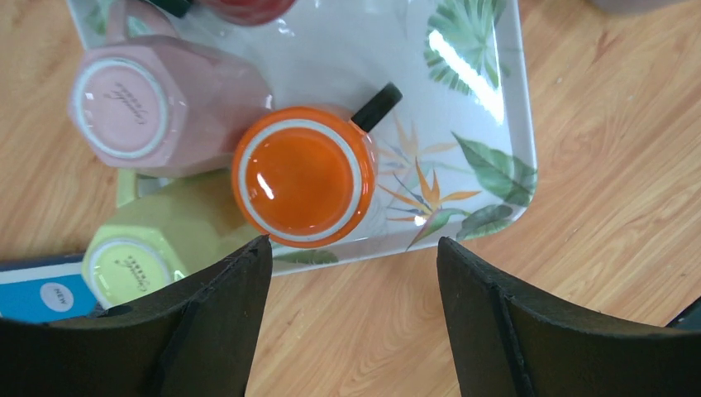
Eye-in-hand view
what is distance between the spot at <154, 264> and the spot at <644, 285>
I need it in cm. Roughly 36.5 centimeters.
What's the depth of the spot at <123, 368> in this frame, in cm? Roughly 5.4 centimeters.
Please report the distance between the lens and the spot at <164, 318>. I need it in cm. Roughly 6.7 centimeters.
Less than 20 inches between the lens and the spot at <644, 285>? Yes.
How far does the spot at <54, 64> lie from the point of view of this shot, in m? Roughly 0.285 meters.
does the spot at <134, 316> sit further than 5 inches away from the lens No.
